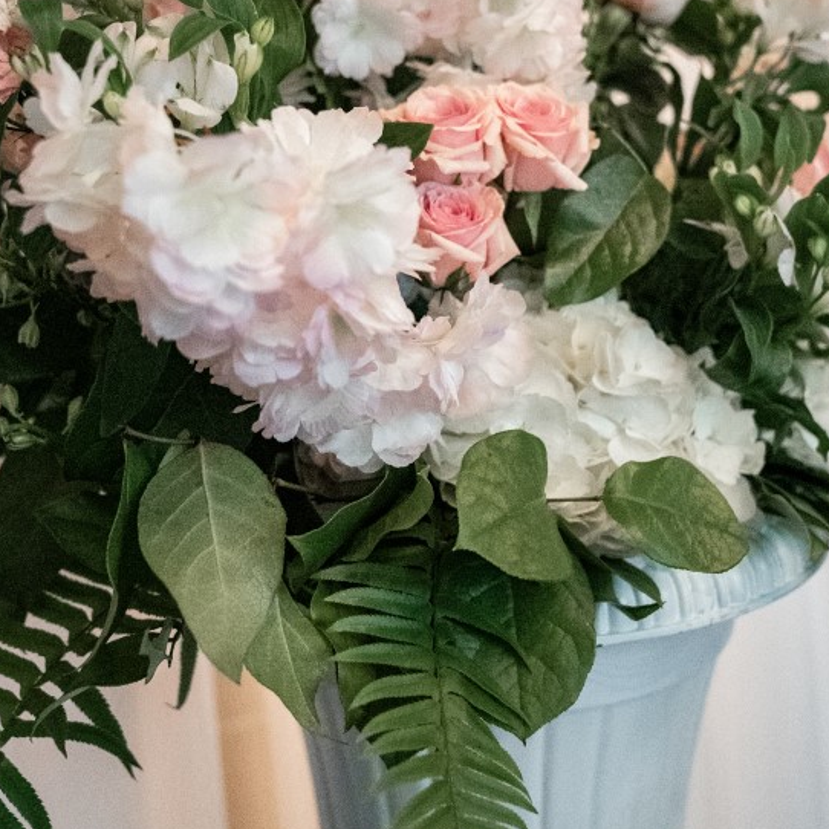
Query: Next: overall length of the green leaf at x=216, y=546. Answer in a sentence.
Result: From one end to the other, the green leaf at x=216, y=546 is roughly 0.105 metres.
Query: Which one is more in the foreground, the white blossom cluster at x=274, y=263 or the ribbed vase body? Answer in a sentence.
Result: Checking the white blossom cluster at x=274, y=263 against the ribbed vase body, the one with less depth is the white blossom cluster.
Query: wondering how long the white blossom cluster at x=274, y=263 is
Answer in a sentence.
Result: Taking its longest dimension, the white blossom cluster at x=274, y=263 measures about 0.224 metres.
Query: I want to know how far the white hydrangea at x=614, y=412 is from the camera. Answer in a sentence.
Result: Measured from the camera, the white hydrangea at x=614, y=412 is 0.928 metres away.
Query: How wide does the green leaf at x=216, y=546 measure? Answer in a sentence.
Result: A grasp on the green leaf at x=216, y=546 requires a jaw opening of about 0.061 metres.
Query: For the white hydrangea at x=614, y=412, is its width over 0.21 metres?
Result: no
